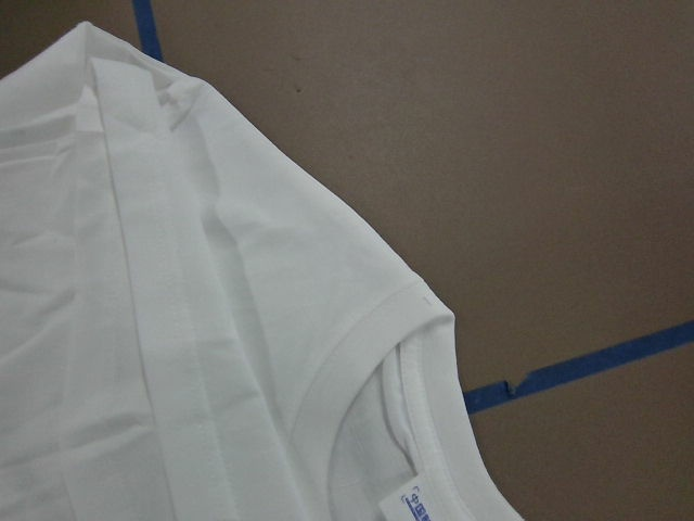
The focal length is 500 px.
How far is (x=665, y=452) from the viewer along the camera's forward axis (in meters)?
0.235

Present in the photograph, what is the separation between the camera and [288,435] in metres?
0.221

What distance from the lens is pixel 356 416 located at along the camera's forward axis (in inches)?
8.96

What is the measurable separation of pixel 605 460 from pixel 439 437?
3.14 inches

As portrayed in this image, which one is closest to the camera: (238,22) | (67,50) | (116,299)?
(116,299)

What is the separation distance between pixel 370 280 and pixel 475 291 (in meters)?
0.055

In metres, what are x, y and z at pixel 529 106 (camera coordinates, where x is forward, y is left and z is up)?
(0.293, -0.106, 0.089)

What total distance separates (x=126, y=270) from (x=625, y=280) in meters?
0.253

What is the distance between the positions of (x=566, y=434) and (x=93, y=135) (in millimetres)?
279

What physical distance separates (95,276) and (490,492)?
20.6 cm

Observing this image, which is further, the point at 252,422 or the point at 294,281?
the point at 294,281

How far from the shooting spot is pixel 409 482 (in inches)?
8.45

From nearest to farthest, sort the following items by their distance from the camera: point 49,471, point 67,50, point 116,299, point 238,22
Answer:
1. point 49,471
2. point 116,299
3. point 67,50
4. point 238,22

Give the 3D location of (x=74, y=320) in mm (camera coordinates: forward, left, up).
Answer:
(231, 126, -29)

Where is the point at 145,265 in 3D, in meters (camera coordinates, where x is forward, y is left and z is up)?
(0.244, 0.098, -0.003)

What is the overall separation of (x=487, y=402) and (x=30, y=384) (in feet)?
0.678

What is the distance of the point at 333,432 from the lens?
224 millimetres

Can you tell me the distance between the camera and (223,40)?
0.291 metres

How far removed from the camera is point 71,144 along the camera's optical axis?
10.31 inches

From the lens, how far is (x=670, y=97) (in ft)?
0.995

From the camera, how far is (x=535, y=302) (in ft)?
0.835

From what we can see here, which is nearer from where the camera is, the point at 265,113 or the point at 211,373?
the point at 211,373

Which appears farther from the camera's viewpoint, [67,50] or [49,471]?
[67,50]
